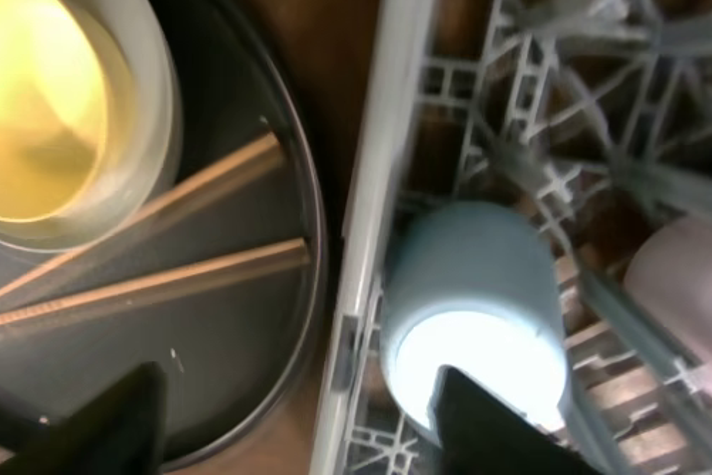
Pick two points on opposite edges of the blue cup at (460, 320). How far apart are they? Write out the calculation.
Physical span ≈ 5.7 cm
Endpoints: (381, 331), (558, 307)
Apparent span = √((558 − 381)² + (331 − 307)²) = 179 px
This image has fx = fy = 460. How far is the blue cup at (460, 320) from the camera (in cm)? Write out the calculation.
Distance = focal length × physical span / apparent span = 460 × 5.7 / 179 = 14.6 cm
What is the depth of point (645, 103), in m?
0.19
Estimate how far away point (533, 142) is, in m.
0.21
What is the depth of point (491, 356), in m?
0.14
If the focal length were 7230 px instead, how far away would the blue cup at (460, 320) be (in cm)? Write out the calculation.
Distance = focal length × physical span / apparent span = 7230 × 5.7 / 179 = 230.2 cm
